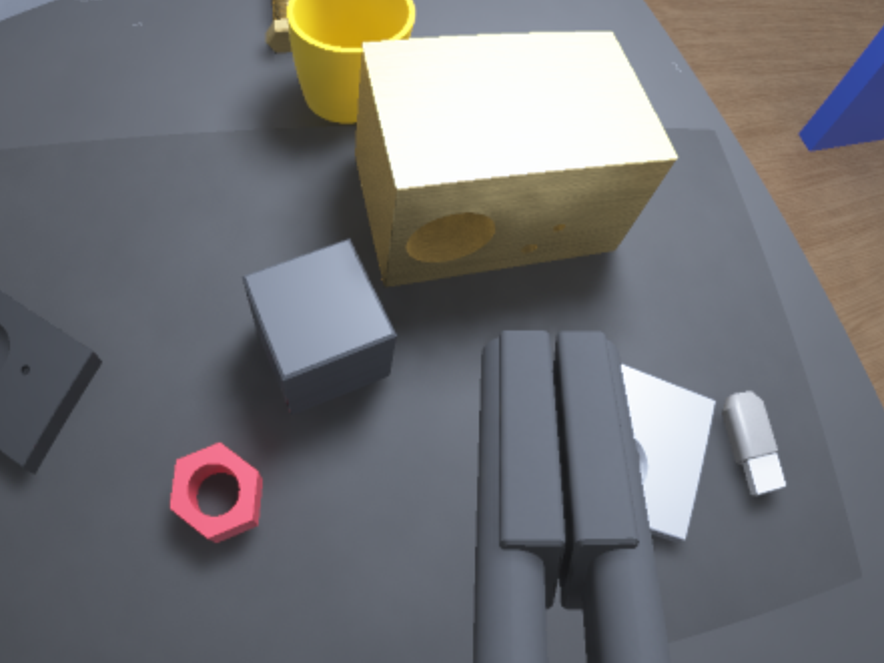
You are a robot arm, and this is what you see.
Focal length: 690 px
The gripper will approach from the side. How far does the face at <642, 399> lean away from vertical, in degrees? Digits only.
90
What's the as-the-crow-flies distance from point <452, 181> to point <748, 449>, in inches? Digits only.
7
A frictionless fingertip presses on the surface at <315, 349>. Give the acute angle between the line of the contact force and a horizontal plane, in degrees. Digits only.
89
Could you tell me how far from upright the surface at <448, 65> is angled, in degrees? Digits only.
90
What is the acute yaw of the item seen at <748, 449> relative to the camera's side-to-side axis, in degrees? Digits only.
81
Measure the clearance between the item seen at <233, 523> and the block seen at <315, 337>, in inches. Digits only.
1
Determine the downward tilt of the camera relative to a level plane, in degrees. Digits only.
65
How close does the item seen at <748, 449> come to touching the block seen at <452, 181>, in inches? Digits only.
4
